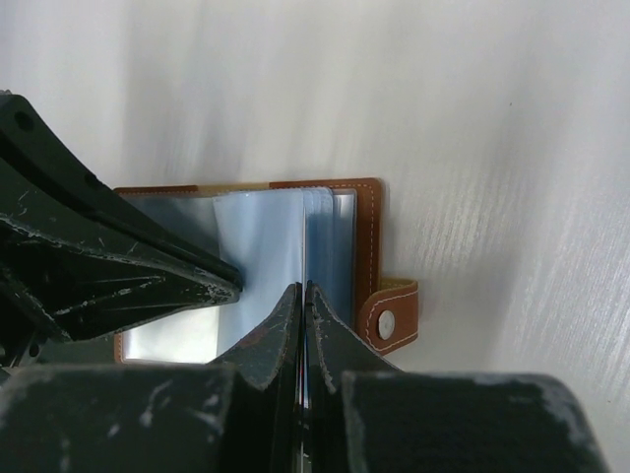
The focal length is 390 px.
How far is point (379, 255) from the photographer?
0.162m

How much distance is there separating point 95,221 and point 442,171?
0.141 meters

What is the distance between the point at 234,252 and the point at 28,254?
86 millimetres

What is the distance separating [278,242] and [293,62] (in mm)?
85

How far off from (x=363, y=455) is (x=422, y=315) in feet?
0.429

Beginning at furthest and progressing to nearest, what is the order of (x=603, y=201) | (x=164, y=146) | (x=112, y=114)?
(x=112, y=114) → (x=164, y=146) → (x=603, y=201)

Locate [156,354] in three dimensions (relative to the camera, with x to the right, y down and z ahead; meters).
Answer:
(-0.099, 0.072, 0.240)

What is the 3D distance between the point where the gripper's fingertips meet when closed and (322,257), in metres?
0.022

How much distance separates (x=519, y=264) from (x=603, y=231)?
0.088 ft

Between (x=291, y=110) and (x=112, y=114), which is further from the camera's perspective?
(x=112, y=114)

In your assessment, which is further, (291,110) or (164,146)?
(164,146)

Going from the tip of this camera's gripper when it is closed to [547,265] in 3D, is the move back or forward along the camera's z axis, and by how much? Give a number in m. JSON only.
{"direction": "back", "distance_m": 0.019}

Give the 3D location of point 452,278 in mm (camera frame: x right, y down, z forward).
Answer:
(52, 15, 147)

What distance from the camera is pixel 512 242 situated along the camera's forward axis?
0.136 meters

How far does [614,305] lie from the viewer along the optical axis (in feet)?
0.397

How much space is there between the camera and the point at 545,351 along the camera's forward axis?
13.1 cm

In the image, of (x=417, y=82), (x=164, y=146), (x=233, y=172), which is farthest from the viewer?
(x=164, y=146)

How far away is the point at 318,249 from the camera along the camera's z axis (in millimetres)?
166

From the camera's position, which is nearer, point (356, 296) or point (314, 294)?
point (314, 294)

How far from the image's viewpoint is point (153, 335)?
242mm

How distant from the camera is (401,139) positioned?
0.156 m

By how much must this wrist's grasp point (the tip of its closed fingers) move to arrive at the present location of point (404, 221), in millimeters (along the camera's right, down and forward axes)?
(40, -28, 7)

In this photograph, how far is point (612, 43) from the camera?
0.119 meters

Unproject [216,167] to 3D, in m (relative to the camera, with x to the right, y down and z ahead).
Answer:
(-0.054, -0.040, 0.210)

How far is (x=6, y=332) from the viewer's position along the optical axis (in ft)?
0.516

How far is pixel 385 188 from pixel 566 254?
69mm

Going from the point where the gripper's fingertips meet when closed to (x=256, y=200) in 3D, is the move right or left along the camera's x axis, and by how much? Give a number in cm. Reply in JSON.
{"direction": "left", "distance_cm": 2.5}
